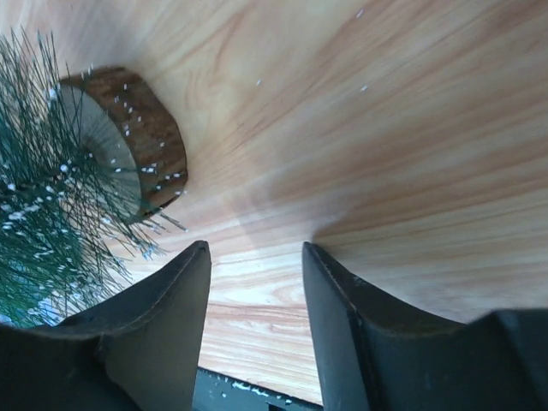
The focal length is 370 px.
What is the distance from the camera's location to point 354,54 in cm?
10.1

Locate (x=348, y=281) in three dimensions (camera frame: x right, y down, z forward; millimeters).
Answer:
(20, 20, 98)

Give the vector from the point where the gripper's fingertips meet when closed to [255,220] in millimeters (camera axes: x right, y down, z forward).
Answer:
(3, -11, 16)

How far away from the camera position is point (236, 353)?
0.249 metres

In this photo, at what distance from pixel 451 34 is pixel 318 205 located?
0.069 m

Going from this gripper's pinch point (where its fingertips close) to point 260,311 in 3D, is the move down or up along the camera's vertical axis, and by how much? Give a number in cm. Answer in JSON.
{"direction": "down", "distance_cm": 4.1}

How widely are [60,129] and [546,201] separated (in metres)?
0.165

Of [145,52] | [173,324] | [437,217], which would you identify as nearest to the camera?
[173,324]

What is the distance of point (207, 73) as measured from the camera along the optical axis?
14.0 centimetres

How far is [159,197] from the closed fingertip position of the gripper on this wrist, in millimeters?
54

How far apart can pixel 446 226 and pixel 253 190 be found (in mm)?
77

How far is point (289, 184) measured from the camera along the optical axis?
5.54 inches

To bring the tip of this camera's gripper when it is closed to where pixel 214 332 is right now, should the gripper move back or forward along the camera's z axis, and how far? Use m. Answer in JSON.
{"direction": "forward", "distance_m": 0.107}

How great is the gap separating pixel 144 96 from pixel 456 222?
0.135m

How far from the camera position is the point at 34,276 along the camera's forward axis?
0.146 meters

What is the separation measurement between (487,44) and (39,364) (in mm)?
100

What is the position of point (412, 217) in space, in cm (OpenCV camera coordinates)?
(4.2, 0.4, 11.4)

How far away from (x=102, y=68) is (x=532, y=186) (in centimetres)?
17.2

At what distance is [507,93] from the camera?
0.275 ft

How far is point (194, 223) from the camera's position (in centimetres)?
20.0

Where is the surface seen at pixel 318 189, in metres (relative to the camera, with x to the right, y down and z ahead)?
(0.016, -0.006, 0.133)

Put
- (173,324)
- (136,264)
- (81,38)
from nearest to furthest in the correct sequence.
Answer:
(173,324) < (81,38) < (136,264)

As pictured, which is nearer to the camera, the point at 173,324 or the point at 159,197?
the point at 173,324

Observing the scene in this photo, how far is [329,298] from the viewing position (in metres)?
0.104

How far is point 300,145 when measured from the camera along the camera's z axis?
0.128 metres

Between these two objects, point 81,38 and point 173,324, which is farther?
point 81,38
